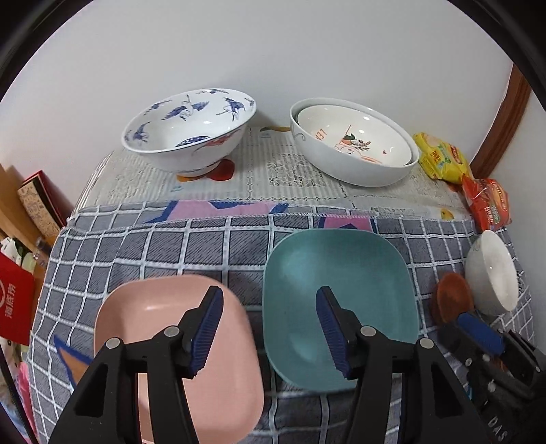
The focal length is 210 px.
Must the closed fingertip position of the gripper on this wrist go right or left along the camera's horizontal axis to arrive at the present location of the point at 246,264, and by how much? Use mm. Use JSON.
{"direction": "left", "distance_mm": 21}

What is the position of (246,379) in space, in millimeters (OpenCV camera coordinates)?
(-16, 101, 124)

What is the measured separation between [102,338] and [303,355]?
0.176 meters

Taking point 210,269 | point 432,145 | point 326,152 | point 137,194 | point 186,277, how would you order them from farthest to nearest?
point 432,145
point 137,194
point 326,152
point 210,269
point 186,277

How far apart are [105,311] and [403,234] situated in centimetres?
33.0

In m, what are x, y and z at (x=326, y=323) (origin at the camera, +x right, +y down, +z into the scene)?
(0.027, 0.041, 0.093)

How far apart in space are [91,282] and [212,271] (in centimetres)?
15.0

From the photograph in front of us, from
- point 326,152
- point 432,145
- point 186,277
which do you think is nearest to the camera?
point 186,277

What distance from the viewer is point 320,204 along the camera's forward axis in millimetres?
246

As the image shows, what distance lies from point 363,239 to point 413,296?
7.6 centimetres

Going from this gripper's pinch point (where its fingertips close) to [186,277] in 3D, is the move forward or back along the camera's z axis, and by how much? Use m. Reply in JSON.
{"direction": "forward", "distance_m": 0.025}

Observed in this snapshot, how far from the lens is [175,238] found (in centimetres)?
19.7

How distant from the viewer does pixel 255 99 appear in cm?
30.1

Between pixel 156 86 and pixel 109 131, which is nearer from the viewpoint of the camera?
pixel 156 86

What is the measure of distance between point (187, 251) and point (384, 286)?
0.195 m

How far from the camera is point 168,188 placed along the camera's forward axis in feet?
0.837

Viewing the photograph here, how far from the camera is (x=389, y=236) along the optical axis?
22.1 centimetres

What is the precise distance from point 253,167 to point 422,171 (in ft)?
1.062

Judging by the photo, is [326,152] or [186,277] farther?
[326,152]

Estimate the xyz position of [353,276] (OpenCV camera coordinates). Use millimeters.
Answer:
(81, 38, 189)

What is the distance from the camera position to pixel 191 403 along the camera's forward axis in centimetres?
12.4

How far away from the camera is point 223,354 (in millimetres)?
137

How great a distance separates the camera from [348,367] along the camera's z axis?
0.063 m

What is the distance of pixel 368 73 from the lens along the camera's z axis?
0.835 ft

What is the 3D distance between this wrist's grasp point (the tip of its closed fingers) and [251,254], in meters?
0.072

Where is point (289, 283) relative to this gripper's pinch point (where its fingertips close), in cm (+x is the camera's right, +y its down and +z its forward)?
(1.8, 0.6, 4.9)

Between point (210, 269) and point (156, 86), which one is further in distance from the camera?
point (156, 86)
